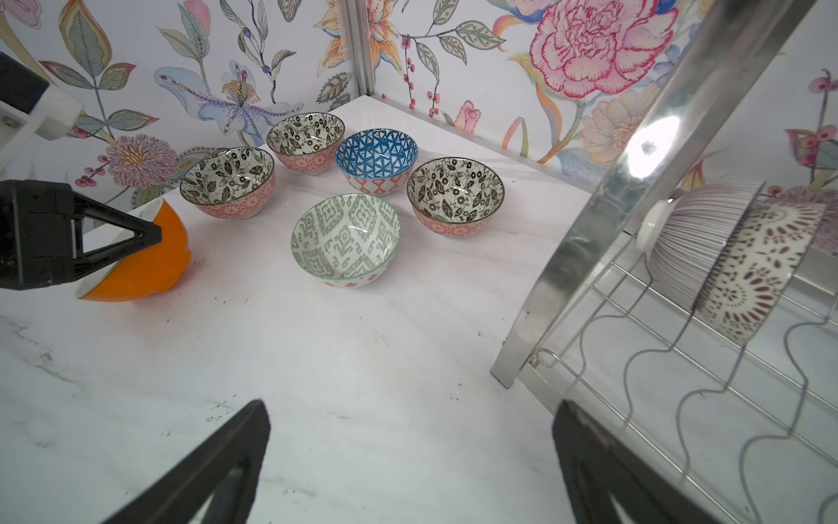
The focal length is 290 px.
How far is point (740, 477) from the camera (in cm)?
22.2
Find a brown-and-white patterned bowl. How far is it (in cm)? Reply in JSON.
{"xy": [228, 186], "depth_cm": 43.2}
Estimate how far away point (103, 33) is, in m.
0.38
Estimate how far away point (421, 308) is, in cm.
32.0
